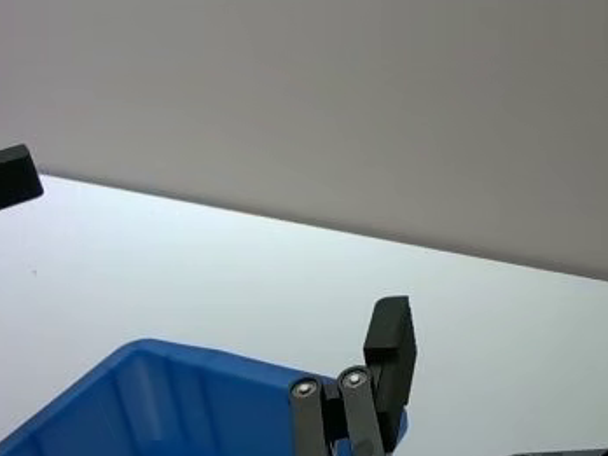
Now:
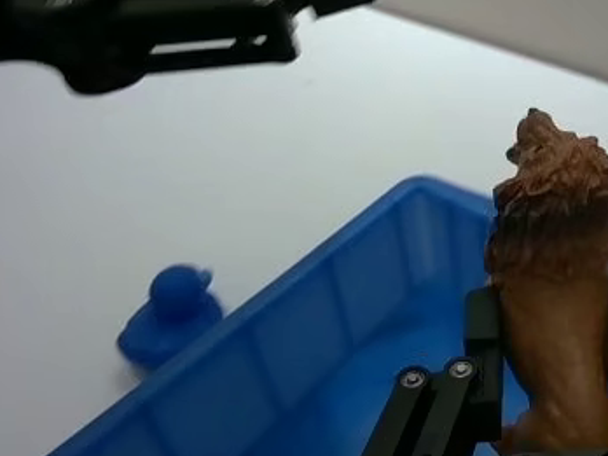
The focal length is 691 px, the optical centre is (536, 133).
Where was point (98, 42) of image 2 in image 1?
out of view
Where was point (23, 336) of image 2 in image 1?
out of view
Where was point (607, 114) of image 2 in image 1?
[341, 260]
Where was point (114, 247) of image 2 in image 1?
out of view
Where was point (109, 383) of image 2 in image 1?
out of view
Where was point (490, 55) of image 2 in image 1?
[230, 219]
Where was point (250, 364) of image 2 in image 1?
out of view
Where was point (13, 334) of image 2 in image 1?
out of view
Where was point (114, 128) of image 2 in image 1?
out of view
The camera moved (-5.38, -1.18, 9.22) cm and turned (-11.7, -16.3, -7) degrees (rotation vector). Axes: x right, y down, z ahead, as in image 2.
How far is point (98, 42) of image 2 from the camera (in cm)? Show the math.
Match in image 1: out of view, so can't triangulate
Depth ≈ 15.6 cm
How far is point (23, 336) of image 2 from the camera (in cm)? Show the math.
Match in image 1: out of view, so can't triangulate
Depth ≈ 38.0 cm
